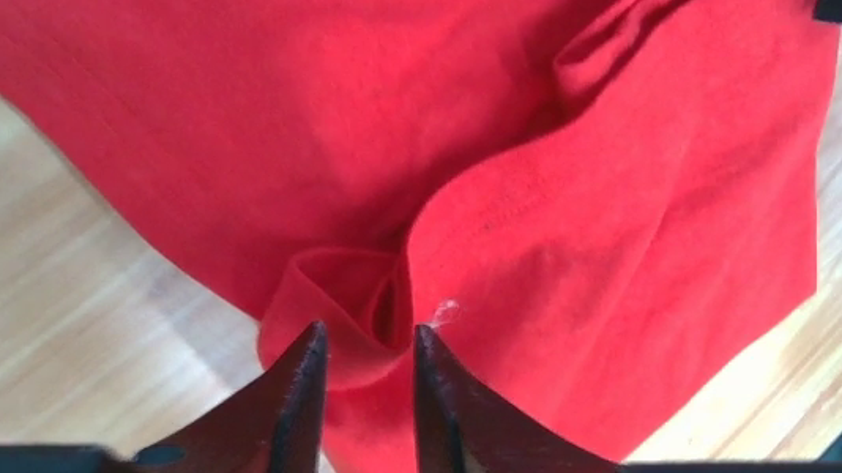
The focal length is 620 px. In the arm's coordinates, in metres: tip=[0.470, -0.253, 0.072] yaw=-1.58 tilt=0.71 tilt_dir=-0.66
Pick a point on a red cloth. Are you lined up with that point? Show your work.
Red cloth: pixel (505, 112)
Going straight down, the gripper lands at: (356, 336)
Error right in the picture ≈ 0.073 m
Error up in the picture ≈ 0.050 m
Picture right, in the arm's axes = (cos(yaw), sin(yaw)) = (cos(-1.58), sin(-1.58)) = (-0.009, -1.000)
Picture up, in the arm's axes = (-sin(yaw), cos(yaw)) = (1.000, -0.009)
Move = error right · picture right + error up · picture up = 0.073 · (-0.009, -1.000) + 0.050 · (1.000, -0.009) = (0.049, -0.073) m
Target = tip + move = (0.470, -0.253) + (0.049, -0.073) = (0.519, -0.326) m
Distance to move = √(0.049² + (-0.073)²) = 0.088 m
Lined up (within 0.02 m)? 0.088 ≥ 0.02, so no
